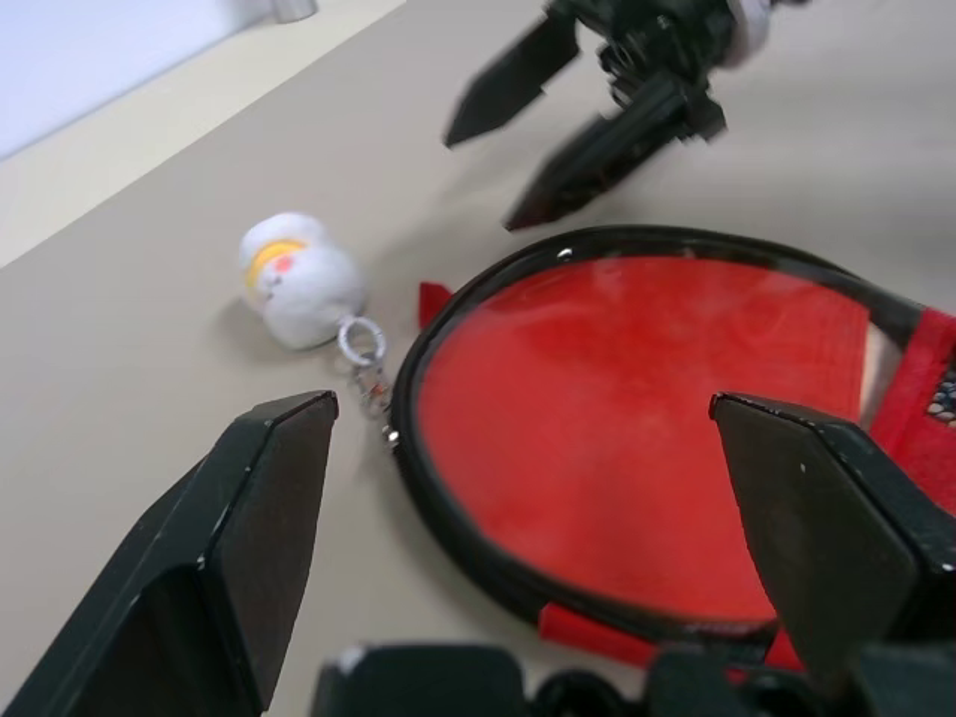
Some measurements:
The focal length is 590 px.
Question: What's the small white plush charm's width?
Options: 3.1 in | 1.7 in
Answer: 1.7 in

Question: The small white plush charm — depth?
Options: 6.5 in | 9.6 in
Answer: 9.6 in

